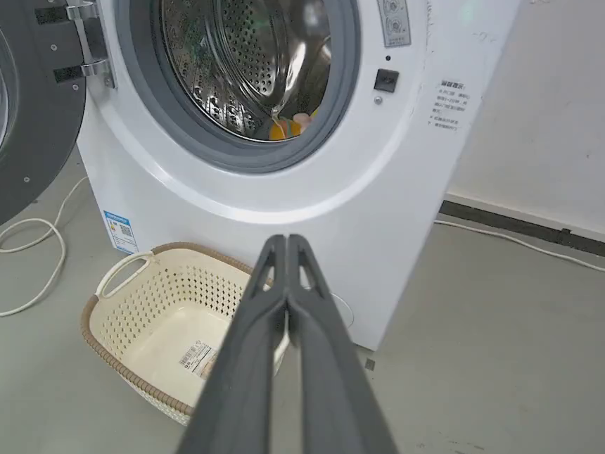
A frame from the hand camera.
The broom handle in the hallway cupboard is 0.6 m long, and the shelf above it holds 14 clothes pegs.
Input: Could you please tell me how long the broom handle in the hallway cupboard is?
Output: The broom handle is 0.6 m long.
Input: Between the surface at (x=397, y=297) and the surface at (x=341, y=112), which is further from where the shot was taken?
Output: The surface at (x=397, y=297)
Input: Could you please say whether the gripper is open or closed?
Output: It looks closed.
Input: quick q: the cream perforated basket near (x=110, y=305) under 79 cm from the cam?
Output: Yes
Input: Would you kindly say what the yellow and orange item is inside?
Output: It is inside the drum of the washing machine.
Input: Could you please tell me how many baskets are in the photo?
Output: There is one basket in the photo.
